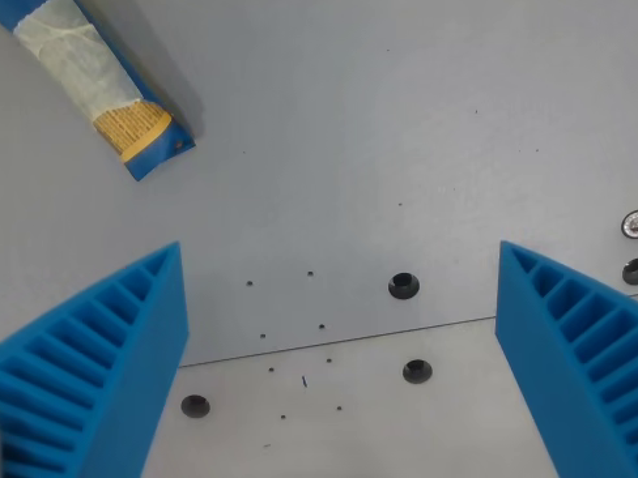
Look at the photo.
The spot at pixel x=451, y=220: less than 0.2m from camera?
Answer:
Nope.
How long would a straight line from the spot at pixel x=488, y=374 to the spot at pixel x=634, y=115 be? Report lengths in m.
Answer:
A straight line from the spot at pixel x=488, y=374 to the spot at pixel x=634, y=115 would be 0.17m long.
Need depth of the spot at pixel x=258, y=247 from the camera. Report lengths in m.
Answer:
In camera coordinates, the spot at pixel x=258, y=247 has a depth of 0.45m.
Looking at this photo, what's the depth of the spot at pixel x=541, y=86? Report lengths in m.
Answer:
From the viewpoint of this photo, the spot at pixel x=541, y=86 is 0.41m away.
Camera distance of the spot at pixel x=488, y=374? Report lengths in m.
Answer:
The spot at pixel x=488, y=374 has a depth from the camera of 0.48m.
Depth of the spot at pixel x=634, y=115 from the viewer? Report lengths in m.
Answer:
Looking through the camera, the spot at pixel x=634, y=115 is about 0.42m away.
